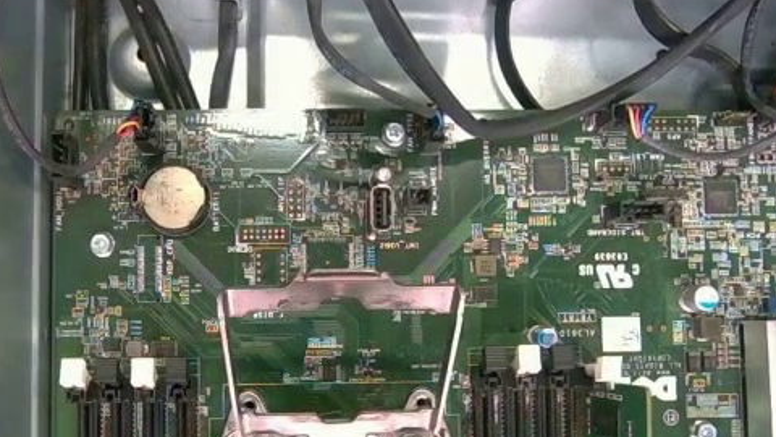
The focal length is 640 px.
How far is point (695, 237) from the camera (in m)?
0.21
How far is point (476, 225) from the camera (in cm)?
21.0
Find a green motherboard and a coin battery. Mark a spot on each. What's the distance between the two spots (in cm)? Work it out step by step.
Green motherboard: pixel (298, 209), depth ≈ 20.9 cm
Coin battery: pixel (172, 196), depth ≈ 20.2 cm
Difference in the image plane ≈ 4.0 cm
Depth difference = 20.9 − 20.2 = 0.7 cm
Total distance = √(difference in the image plane² + depth difference²) = √(4.0² + 0.7²) = 4.1 cm
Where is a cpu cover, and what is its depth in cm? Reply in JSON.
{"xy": [341, 290], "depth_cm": 19.5}
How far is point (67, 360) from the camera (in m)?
0.19
